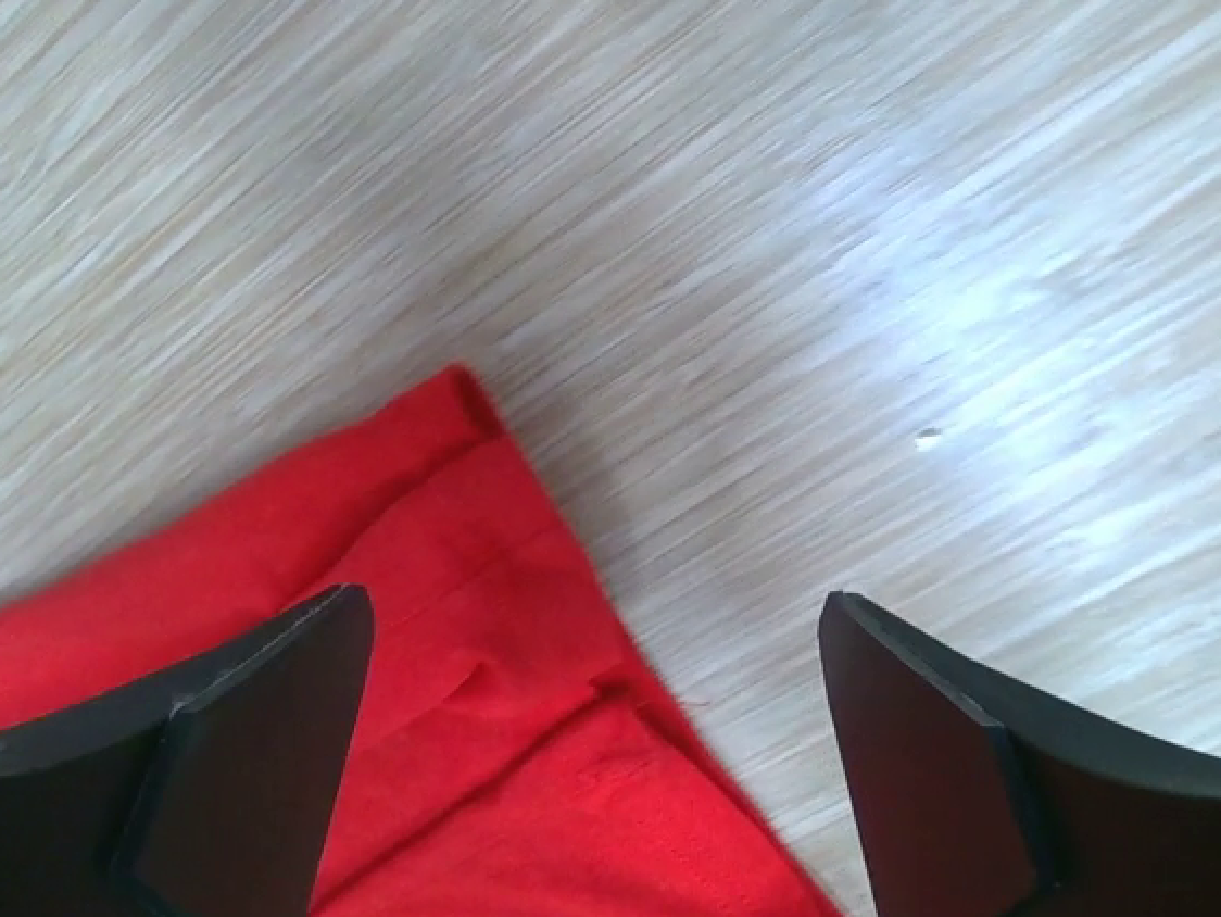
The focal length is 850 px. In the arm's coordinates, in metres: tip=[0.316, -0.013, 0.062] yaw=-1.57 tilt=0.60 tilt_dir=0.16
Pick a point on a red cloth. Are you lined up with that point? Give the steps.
Red cloth: pixel (546, 861)
Going straight down, the gripper lands at: (617, 527)
Error right in the image ~ -0.018 m
Error up in the image ~ -0.093 m
Image right, in the arm's axes = (cos(yaw), sin(yaw)) = (cos(-1.57), sin(-1.57)) = (0.001, -1.000)
Image up, in the arm's axes = (-sin(yaw), cos(yaw)) = (1.000, 0.001)
Move = error right * image right + error up * image up = -0.018 * (0.001, -1.000) + (-0.093) * (1.000, 0.001) = (-0.093, 0.018) m
New position = tip + move = (0.316, -0.013) + (-0.093, 0.018) = (0.223, 0.005) m
Length of the move = sqrt((-0.093)**2 + 0.018**2) = 0.095 m
Lined up (within 0.02 m)? 0.095 >= 0.02, so no
